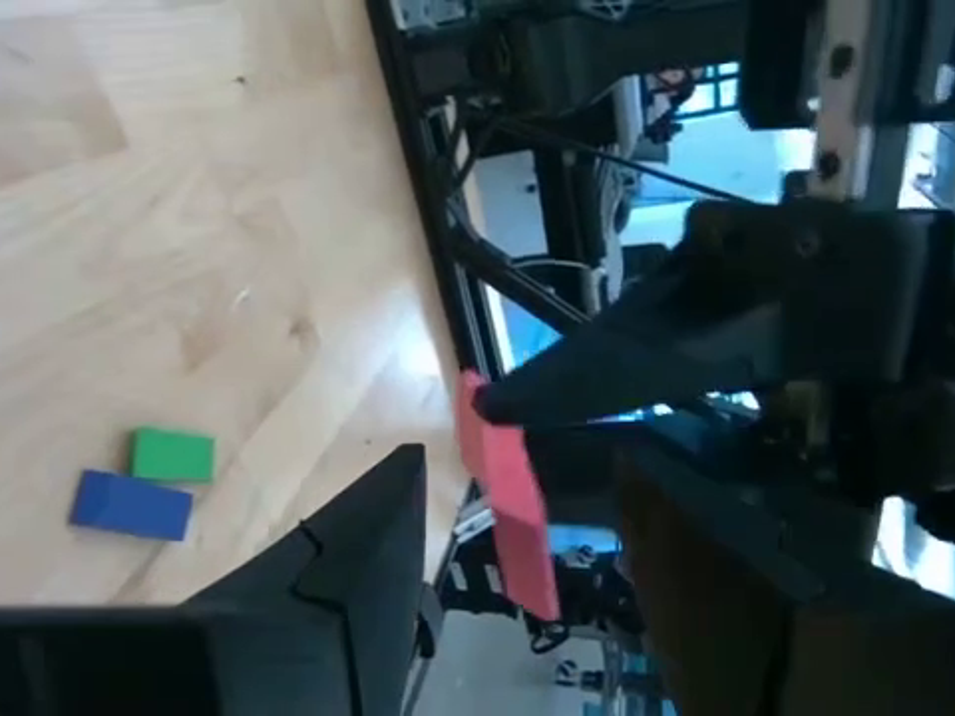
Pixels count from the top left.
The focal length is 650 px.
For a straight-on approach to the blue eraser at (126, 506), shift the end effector 0.137 m to the left and 0.076 m down.
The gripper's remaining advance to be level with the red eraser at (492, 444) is 0.013 m.
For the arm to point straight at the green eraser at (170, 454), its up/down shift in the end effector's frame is 0.068 m down.
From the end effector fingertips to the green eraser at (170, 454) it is 0.199 m.
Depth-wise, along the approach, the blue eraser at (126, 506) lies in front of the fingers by 0.110 m.
